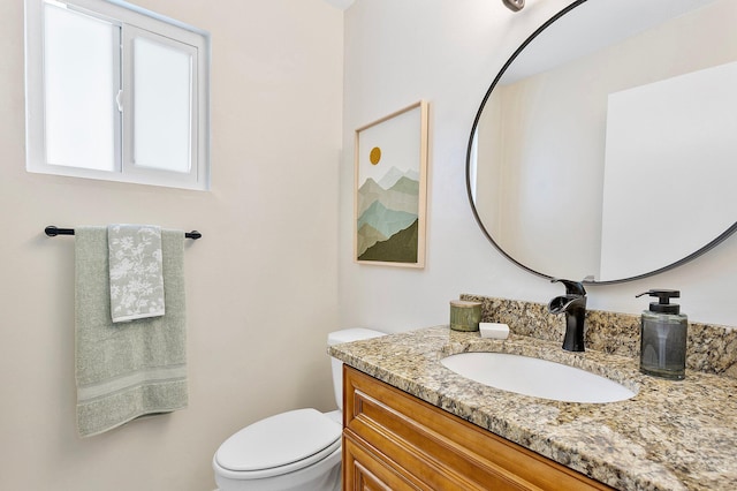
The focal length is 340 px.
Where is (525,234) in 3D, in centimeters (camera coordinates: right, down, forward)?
(51, -4, 111)

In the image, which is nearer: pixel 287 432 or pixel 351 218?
pixel 287 432

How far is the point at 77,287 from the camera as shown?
48.1 inches

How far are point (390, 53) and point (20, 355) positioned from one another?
1.88 metres

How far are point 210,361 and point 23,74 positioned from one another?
4.19ft

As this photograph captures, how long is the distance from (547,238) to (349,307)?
112cm

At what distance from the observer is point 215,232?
1.57 m

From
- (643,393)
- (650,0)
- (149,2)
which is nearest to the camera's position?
(643,393)

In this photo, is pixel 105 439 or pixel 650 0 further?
pixel 105 439

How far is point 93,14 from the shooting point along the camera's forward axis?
1.33m

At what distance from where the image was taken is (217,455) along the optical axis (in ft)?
3.87

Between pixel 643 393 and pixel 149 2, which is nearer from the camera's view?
pixel 643 393

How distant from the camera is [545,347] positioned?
93cm

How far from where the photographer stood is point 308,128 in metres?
1.85

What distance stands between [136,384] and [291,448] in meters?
0.67

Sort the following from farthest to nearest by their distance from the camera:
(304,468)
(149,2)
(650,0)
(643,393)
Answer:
(149,2), (304,468), (650,0), (643,393)

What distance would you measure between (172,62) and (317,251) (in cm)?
110

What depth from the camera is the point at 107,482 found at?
1.33 metres

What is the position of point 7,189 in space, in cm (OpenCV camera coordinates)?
(-122, -19, 116)

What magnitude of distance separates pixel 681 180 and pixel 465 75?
777 millimetres

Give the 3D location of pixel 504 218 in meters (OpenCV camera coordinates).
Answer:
(0.46, -0.09, 1.16)

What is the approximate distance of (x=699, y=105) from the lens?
786 mm

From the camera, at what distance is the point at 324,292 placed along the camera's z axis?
1.94 metres
